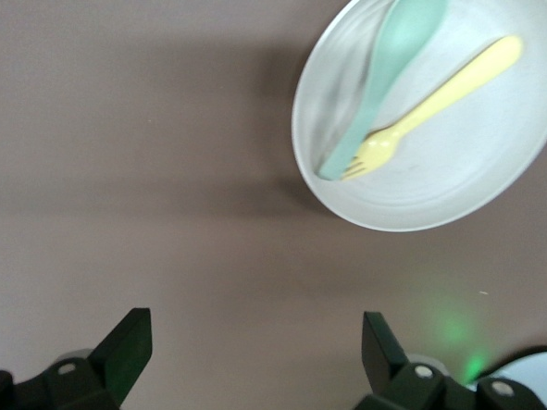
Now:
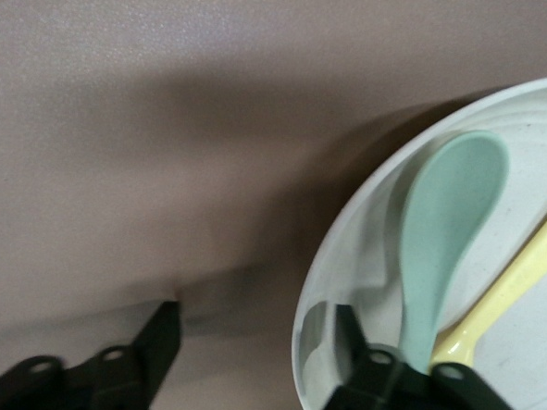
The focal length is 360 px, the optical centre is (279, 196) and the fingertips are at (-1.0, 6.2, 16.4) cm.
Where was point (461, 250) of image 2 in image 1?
[407, 63]
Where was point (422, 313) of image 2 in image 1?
[373, 97]
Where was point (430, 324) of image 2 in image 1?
[375, 106]
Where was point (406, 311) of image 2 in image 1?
[364, 94]
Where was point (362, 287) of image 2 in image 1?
[343, 78]
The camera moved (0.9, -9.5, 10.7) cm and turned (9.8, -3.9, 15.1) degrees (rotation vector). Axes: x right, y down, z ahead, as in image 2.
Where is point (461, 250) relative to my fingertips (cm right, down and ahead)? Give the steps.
Same point in image 1: (407, 63)
Lens distortion: small
Without the rotation = (407, 63) rotated by (-9.8, 3.9, -15.1) degrees = (397, 96)
Disparity in y = 96 - 250 = -154 px
Pixels from centre = 96 - 196 = -100 px
Depth = (focal length * move down - pixels from centre * move ahead) / disparity = (360 * (-9.5) - (-100) * 10.7) / (-154) = (-3420 - (-1070)) / (-154) = -2350 / (-154) = 15.3 cm
Right of the camera = (x - centre x) * depth / focal length = (461 - 279) * 15.3 / 360 = 7.7 cm
Down from the camera = (y - centre y) * depth / focal length = (250 - 196) * 15.3 / 360 = 2.3 cm
From the fingertips = (right, down, depth) - fingertips = (7.7, 2.3, 15.3) - (-1.0, 6.2, 16.4) = (8.7, -3.9, -1.1) cm
Between the fingers? no
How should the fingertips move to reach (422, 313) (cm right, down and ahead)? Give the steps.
Same point in image 1: (373, 97)
Lens distortion: small
Without the rotation = (373, 97) rotated by (-9.8, 3.9, -15.1) degrees = (375, 135)
Disparity in y = 135 - 313 = -178 px
Pixels from centre = 135 - 196 = -61 px
Depth = (focal length * move down - pixels from centre * move ahead) / disparity = (360 * (-9.5) - (-61) * 10.7) / (-178) = (-3420 - (-652.7)) / (-178) = -2767.3 / (-178) = 15.5 cm
Right of the camera = (x - centre x) * depth / focal length = (422 - 279) * 15.5 / 360 = 6.2 cm
Down from the camera = (y - centre y) * depth / focal length = (313 - 196) * 15.5 / 360 = 5.0 cm
From the fingertips = (right, down, depth) - fingertips = (6.2, 5.0, 15.5) - (-1.0, 6.2, 16.4) = (7.2, -1.2, -0.9) cm
Between the fingers? no
